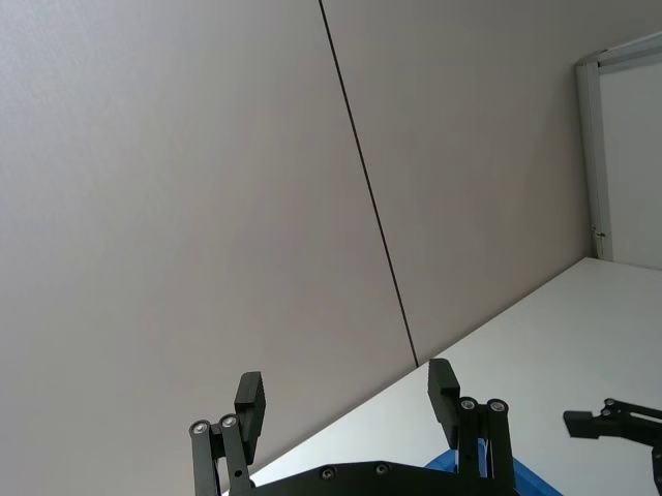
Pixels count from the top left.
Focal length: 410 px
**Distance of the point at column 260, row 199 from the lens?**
47.1 centimeters

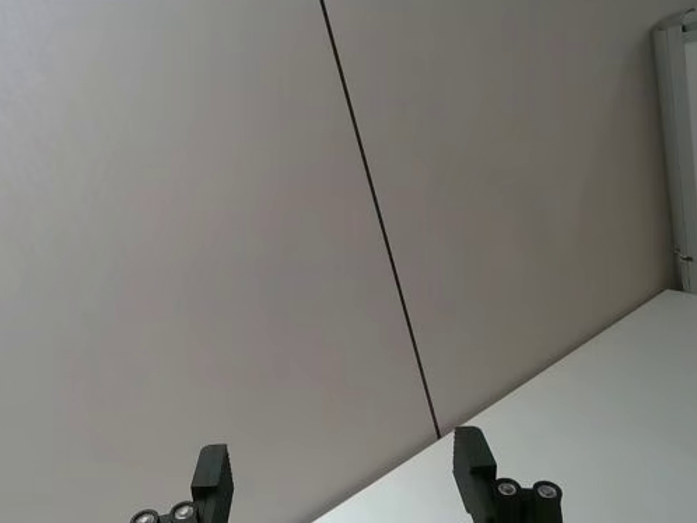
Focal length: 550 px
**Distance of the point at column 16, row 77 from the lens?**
37.8 centimeters

